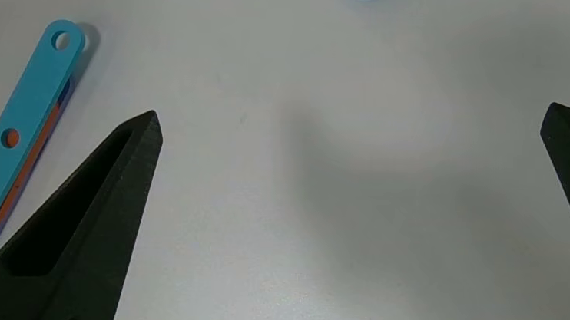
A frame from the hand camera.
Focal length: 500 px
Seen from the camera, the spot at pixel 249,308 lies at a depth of 21.3 centimeters.
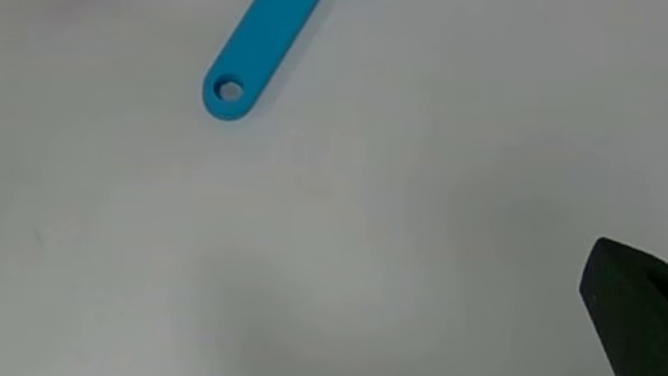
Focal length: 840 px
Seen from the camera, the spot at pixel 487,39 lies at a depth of 29.7 centimeters.
